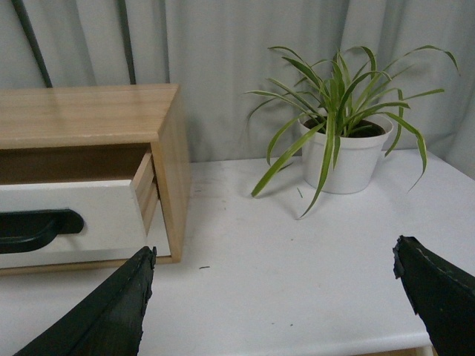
the drawer at (x=88, y=223) along-axis distance ahead of gripper: 153 millimeters.
end effector lateral offset to the drawer at (x=88, y=223): Left 155 millimeters.
